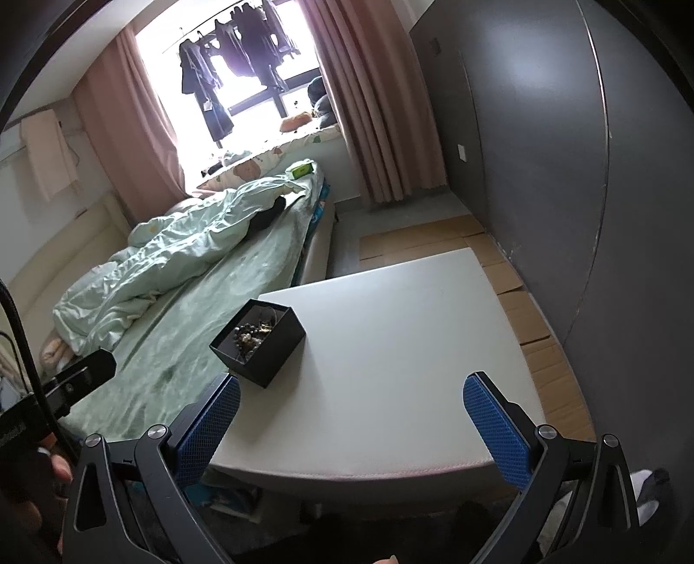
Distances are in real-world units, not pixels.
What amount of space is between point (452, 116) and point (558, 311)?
3.535 feet

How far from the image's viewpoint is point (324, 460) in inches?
10.00

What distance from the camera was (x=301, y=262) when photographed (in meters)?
0.95

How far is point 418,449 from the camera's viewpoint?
0.23 m

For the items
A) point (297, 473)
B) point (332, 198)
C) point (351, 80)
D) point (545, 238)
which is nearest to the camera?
point (297, 473)

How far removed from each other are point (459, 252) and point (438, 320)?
160 millimetres

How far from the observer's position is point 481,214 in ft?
3.92

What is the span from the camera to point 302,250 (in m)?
1.00

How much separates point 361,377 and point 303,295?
22.5 cm

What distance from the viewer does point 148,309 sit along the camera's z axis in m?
0.75

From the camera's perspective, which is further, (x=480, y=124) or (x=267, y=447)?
(x=480, y=124)

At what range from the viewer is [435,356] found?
1.032 feet

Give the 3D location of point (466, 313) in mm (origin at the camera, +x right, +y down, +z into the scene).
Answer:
(160, 19, 344)

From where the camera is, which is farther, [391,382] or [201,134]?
[201,134]

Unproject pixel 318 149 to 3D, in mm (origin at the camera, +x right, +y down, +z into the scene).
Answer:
(-214, -997, 1573)

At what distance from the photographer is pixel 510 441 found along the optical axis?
64mm

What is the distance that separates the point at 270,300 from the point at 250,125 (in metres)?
2.55
